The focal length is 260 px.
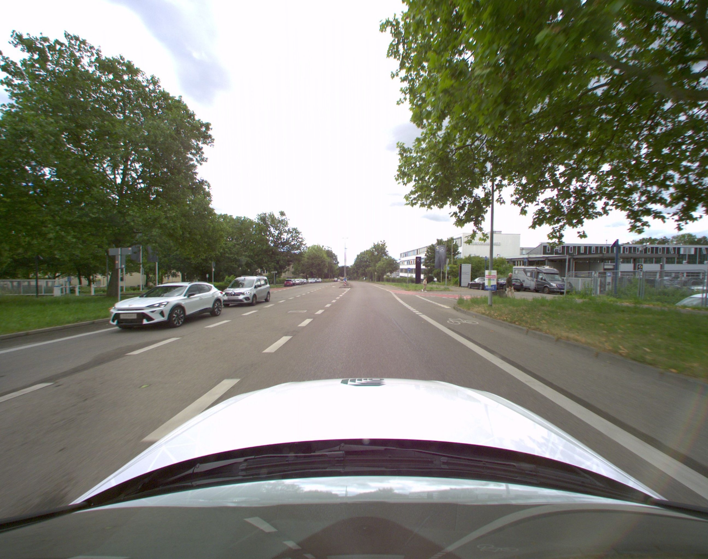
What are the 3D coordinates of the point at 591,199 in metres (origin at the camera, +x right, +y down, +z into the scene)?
(8.91, -2.97, 10.14)

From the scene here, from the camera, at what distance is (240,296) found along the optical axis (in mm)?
15021

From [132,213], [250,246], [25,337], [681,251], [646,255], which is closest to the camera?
[25,337]

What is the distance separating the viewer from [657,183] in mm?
7716

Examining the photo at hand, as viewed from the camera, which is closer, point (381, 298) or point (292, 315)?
point (292, 315)

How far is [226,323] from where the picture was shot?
931 centimetres

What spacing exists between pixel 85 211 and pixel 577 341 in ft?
77.4

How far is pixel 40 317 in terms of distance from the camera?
9366 millimetres

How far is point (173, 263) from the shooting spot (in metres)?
37.2

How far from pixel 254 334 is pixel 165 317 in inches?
137

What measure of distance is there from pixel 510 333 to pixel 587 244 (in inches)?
3016

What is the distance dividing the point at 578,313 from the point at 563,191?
4.73 m

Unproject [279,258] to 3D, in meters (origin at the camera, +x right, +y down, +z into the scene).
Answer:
(-16.14, -3.98, 53.52)

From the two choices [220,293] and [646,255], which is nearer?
[220,293]

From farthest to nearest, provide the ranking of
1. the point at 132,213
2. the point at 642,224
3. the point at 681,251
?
the point at 681,251 → the point at 132,213 → the point at 642,224

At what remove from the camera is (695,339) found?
15.5 ft

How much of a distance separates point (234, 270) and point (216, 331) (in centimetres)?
4371

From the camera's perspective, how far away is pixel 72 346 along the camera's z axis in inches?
253

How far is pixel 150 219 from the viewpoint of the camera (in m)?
15.5

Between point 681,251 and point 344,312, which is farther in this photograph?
point 681,251

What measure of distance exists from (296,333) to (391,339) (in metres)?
2.69

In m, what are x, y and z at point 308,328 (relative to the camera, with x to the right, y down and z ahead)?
(-1.51, 1.51, 7.98)

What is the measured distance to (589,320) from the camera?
7.20m
